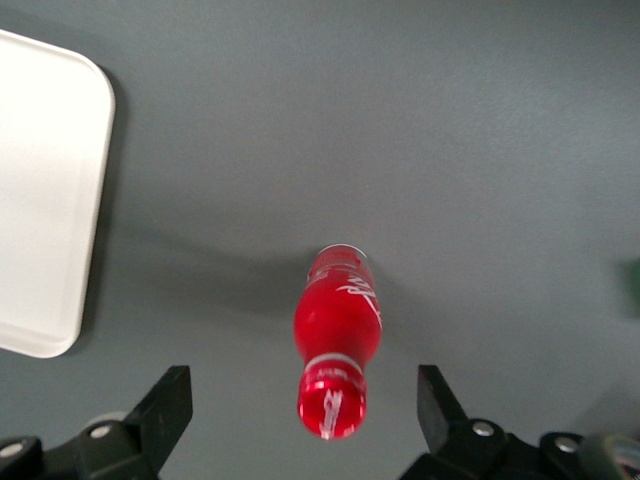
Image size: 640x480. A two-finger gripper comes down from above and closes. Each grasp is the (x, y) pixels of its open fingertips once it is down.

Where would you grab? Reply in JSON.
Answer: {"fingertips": [[279, 354], [385, 352]]}

